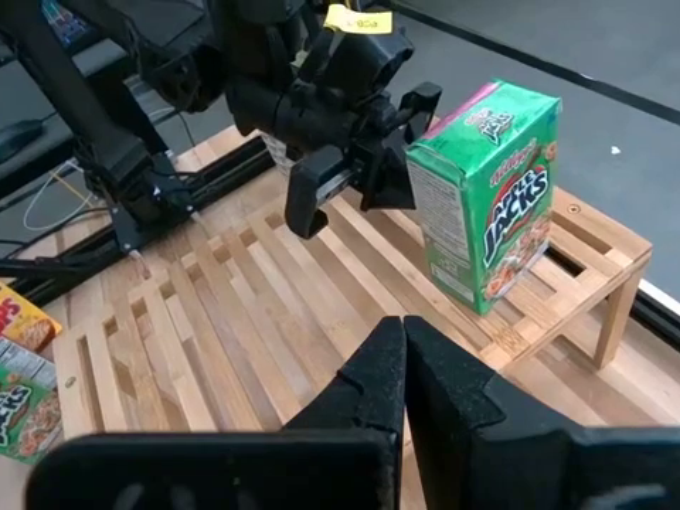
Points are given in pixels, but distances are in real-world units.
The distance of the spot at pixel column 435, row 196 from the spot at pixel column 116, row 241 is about 0.63 m.
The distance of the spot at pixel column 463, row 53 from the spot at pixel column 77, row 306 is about 2.44 m.
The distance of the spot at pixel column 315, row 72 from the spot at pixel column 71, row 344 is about 0.30 m.
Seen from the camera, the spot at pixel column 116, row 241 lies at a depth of 0.73 m.
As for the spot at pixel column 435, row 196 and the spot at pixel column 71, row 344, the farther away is the spot at pixel column 71, row 344.
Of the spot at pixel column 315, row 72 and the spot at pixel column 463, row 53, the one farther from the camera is the spot at pixel column 463, row 53.
